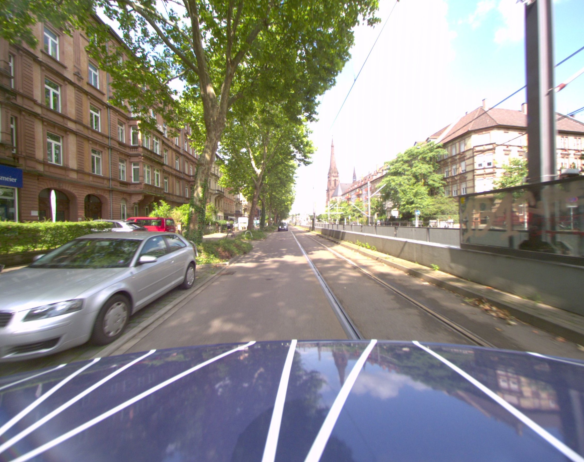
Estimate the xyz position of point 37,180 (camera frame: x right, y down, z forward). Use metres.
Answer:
(-16.11, -3.18, 15.05)

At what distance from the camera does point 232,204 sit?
69.3 m

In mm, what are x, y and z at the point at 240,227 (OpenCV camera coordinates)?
(-10915, -866, 50274)

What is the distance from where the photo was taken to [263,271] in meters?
8.20

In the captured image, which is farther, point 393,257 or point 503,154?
point 503,154

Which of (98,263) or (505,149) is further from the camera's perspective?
(505,149)

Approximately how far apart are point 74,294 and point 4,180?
1508 cm

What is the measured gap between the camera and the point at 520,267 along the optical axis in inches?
151

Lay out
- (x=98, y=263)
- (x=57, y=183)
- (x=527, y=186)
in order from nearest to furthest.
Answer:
1. (x=527, y=186)
2. (x=98, y=263)
3. (x=57, y=183)

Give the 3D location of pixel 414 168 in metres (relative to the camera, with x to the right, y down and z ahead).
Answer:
(23.61, -12.14, 44.81)

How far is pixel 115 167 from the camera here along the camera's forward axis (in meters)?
21.7

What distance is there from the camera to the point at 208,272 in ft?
27.7

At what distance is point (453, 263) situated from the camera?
5464 millimetres

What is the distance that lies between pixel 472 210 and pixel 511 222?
0.96m

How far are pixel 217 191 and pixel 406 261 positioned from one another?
49.4m

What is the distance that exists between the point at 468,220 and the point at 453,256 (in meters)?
0.96

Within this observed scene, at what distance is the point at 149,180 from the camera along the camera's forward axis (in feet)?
84.0

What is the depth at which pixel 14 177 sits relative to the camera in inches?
488

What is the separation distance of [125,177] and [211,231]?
35.3ft

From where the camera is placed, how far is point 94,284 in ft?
10.9

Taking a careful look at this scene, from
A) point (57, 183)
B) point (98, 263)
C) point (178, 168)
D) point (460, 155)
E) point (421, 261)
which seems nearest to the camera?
point (98, 263)

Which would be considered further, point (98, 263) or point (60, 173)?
point (60, 173)

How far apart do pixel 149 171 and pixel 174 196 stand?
8.24 meters
